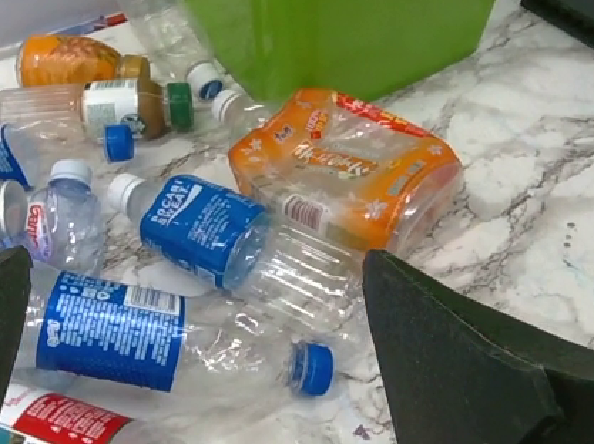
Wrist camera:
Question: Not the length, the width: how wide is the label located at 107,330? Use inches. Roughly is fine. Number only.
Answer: 2

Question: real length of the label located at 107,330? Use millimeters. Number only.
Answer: 75

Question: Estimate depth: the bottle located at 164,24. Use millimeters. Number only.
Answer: 585

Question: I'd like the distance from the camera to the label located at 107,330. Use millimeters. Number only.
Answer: 303

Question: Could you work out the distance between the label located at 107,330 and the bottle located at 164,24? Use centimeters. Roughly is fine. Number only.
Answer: 38

